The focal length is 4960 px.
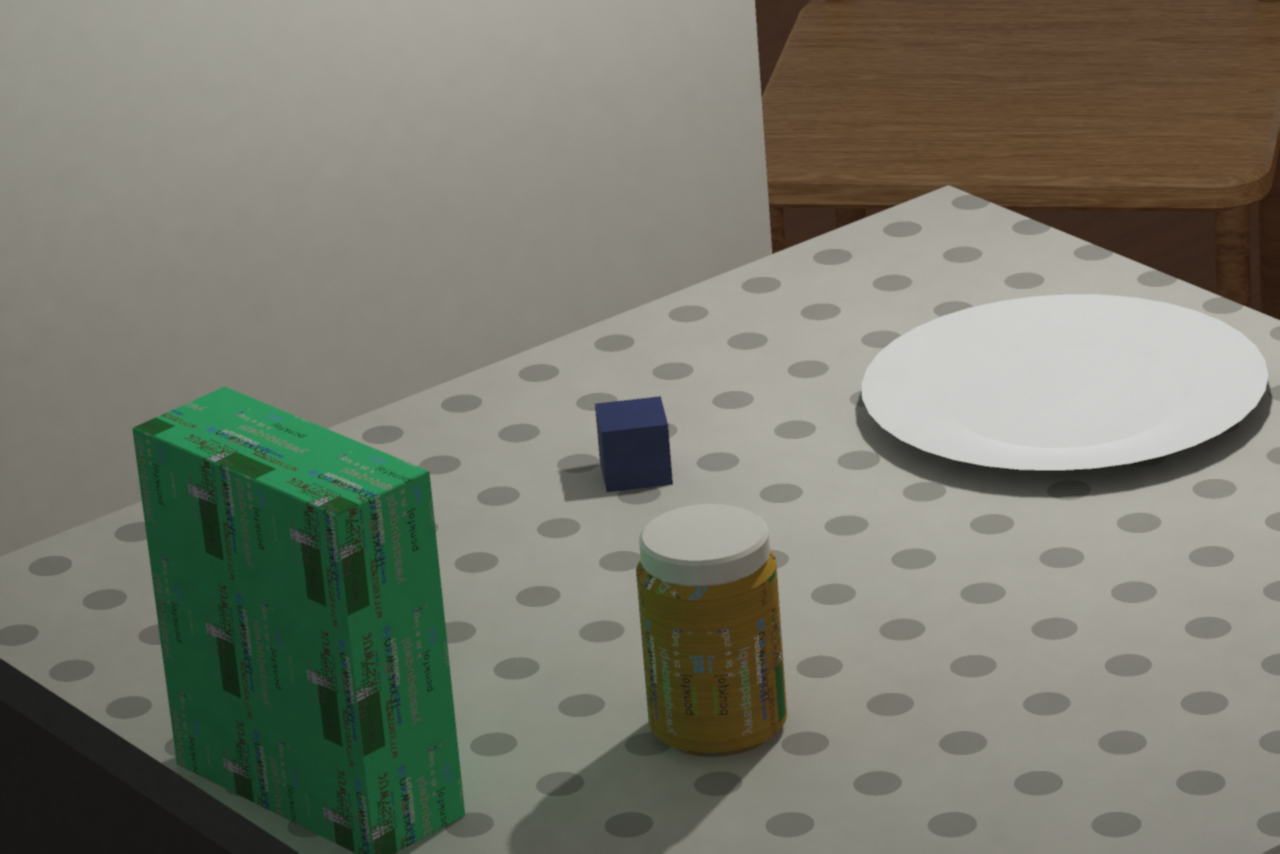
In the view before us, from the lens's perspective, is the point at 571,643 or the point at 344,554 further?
the point at 571,643

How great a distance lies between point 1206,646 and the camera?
8.584ft

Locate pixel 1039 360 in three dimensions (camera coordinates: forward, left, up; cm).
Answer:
(293.7, -23.6, 3.9)

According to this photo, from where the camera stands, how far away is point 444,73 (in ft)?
10.410

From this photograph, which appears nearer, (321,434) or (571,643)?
(321,434)

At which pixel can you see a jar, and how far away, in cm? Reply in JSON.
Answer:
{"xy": [711, 630], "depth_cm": 251.1}

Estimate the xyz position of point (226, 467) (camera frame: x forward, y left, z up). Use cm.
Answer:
(244.9, 20.4, -2.0)

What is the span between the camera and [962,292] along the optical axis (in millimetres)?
3041

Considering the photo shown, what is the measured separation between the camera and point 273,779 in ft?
8.266

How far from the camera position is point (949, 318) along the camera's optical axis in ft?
9.755

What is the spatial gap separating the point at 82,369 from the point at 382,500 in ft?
2.282

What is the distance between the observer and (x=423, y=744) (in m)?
2.479

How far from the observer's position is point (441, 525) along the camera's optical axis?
9.219ft

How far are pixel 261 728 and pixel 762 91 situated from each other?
2.964 meters

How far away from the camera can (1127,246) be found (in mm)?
4969

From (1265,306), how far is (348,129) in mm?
1480

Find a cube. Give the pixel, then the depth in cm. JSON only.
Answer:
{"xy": [633, 444], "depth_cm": 282.1}

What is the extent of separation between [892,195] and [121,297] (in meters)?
1.083

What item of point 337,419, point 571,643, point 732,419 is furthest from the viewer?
point 337,419
